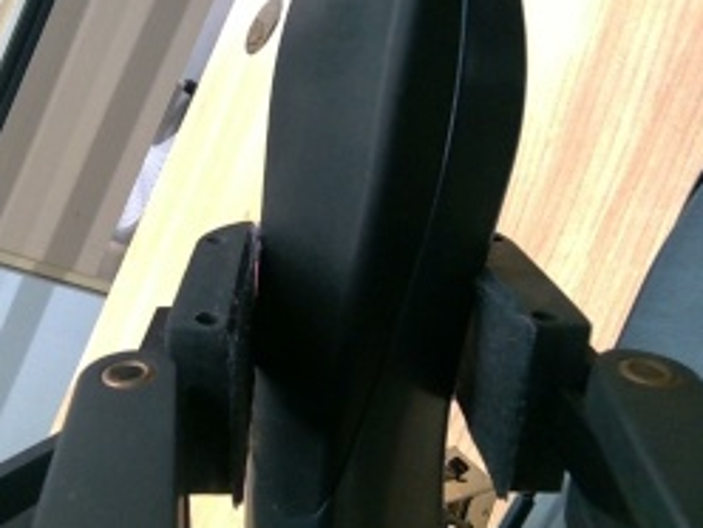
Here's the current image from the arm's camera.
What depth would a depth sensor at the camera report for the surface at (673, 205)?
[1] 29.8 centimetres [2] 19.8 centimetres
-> [2] 19.8 centimetres
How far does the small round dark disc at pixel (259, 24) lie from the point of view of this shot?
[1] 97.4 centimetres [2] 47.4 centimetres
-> [2] 47.4 centimetres
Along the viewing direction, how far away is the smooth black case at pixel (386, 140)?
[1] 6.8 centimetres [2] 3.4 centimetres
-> [1] 6.8 centimetres
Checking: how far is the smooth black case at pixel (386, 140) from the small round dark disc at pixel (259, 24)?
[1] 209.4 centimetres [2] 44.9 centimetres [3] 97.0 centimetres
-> [2] 44.9 centimetres
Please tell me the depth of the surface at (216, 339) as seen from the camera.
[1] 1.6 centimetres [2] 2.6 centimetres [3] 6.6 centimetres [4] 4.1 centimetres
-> [3] 6.6 centimetres
